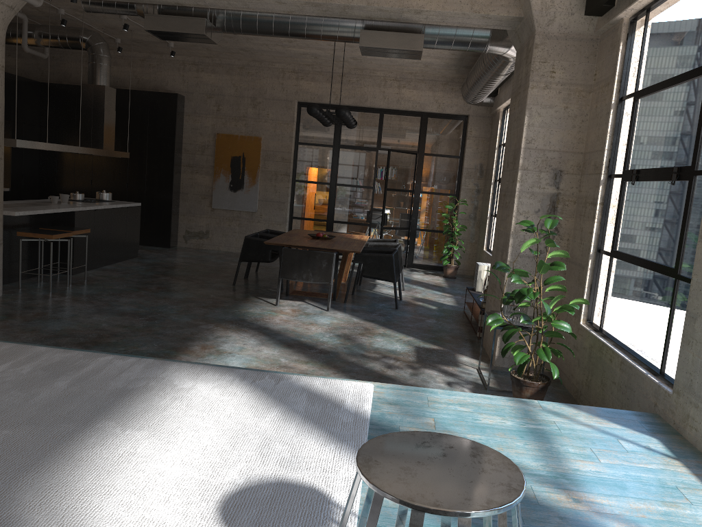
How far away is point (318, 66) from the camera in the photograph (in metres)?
11.9

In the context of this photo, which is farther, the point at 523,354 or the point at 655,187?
the point at 523,354

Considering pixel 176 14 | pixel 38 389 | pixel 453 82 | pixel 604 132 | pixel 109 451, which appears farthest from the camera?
pixel 453 82

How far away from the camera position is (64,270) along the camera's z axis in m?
7.75

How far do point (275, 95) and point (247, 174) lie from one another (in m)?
1.65

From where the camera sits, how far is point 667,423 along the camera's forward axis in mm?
3473

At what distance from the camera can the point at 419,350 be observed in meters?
6.26

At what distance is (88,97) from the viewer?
953 centimetres

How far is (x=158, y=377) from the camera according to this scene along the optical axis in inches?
137

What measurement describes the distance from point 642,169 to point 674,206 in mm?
632

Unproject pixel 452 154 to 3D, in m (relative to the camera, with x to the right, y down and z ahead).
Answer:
(2.03, -2.18, 12.11)

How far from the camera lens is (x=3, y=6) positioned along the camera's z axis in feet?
20.8

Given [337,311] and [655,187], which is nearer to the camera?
[655,187]

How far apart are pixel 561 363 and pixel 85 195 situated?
10.0 metres

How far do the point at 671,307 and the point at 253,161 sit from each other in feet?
31.4

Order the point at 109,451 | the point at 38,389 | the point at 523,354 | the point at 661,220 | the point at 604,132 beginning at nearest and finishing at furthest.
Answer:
the point at 109,451 < the point at 38,389 < the point at 661,220 < the point at 523,354 < the point at 604,132

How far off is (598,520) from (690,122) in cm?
257

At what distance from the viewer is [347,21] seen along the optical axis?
258 inches

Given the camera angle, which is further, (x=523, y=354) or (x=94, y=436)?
(x=523, y=354)

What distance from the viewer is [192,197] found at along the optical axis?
12.4 meters

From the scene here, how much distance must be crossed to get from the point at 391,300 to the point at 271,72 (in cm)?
571

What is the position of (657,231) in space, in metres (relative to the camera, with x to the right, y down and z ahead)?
(2.04, -0.21, 4.05)

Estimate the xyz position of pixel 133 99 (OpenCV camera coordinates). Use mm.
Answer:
(-4230, -3177, 11815)
